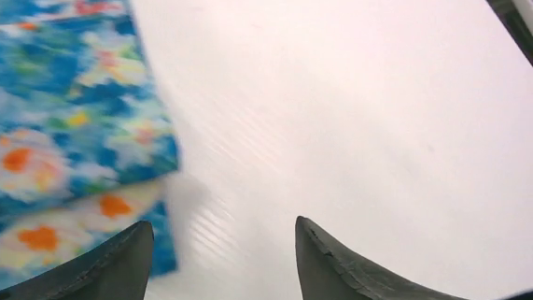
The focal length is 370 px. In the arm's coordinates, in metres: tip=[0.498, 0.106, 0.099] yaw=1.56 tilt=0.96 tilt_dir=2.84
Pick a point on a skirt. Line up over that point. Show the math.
Skirt: pixel (29, 93)
Where the gripper would land: (182, 217)
Gap right in the image ≈ -0.079 m
Gap up in the image ≈ 0.064 m
Image right, in the arm's axes = (cos(yaw), sin(yaw)) = (cos(1.56), sin(1.56)) = (0.011, 1.000)
Image up, in the arm's axes = (-sin(yaw), cos(yaw)) = (-1.000, 0.011)
Move = gap right × image right + gap up × image up = -0.079 × (0.011, 1.000) + 0.064 × (-1.000, 0.011) = (-0.065, -0.078) m
New position = tip + move = (0.498, 0.106) + (-0.065, -0.078) = (0.433, 0.028) m
Distance to move = √((-0.065)² + (-0.078)²) = 0.102 m
Lined up already (within 0.02 m)? 0.102 ≥ 0.02, so no
